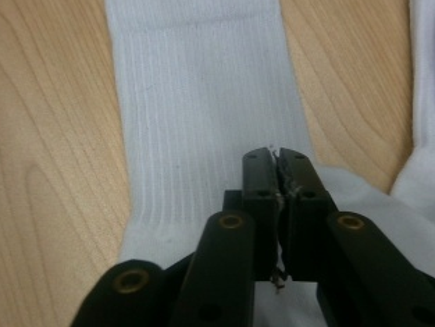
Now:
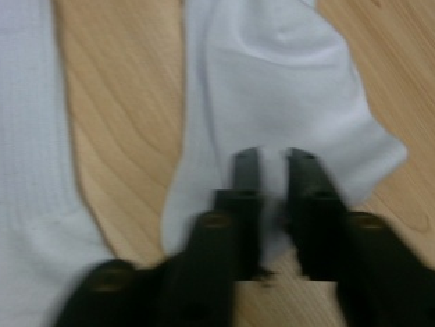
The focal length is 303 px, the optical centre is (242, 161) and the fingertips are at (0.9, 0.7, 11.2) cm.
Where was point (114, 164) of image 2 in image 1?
[340, 145]
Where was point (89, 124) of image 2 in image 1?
[316, 102]
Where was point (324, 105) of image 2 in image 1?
out of view
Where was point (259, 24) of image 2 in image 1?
out of view
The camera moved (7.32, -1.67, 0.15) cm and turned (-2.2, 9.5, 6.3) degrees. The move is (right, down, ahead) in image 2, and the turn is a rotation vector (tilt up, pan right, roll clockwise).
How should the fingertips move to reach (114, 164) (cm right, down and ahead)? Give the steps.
Match in image 1: (340, 145)
Lens distortion: small
Corrected for the turn = (340, 145) rotated by (2.2, -9.5, -6.3) degrees = (284, 127)
Disparity in x = 284 - 114 = 170 px
Pixels from centre = 284 - 242 = 42 px
Depth = (focal length * move right - pixels from centre * move ahead) / disparity = (303 * 7.32 - 42 * 0.15) / 170 = (2217.96 - 6.3) / 170 = 2211.66 / 170 = 13.0 cm
Right of the camera = (x - centre x) * depth / focal length = (114 - 242) * 13.0 / 303 = -5.5 cm
Down from the camera = (y - centre y) * depth / focal length = (164 - 161) * 13.0 / 303 = 0.1 cm
From the fingertips = (right, down, depth) - fingertips = (-5.5, 0.1, 13.0) - (0.9, 0.7, 11.2) = (-6.4, -0.6, 1.8) cm
Between the fingers? no
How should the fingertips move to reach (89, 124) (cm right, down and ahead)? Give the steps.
Match in image 1: (316, 102)
Lens distortion: small
Corrected for the turn = (316, 102) rotated by (2.2, -9.5, -6.3) degrees = (258, 86)
Disparity in x = 258 - 89 = 169 px
Pixels from centre = 258 - 242 = 16 px
Depth = (focal length * move right - pixels from centre * move ahead) / disparity = (303 * 7.32 - 16 * 0.15) / 169 = (2217.96 - 2.4) / 169 = 2215.56 / 169 = 13.1 cm
Right of the camera = (x - centre x) * depth / focal length = (89 - 242) * 13.1 / 303 = -6.6 cm
Down from the camera = (y - centre y) * depth / focal length = (124 - 161) * 13.1 / 303 = -1.6 cm
From the fingertips = (right, down, depth) - fingertips = (-6.6, -1.6, 13.1) - (0.9, 0.7, 11.2) = (-7.5, -2.3, 1.9) cm
Between the fingers? no
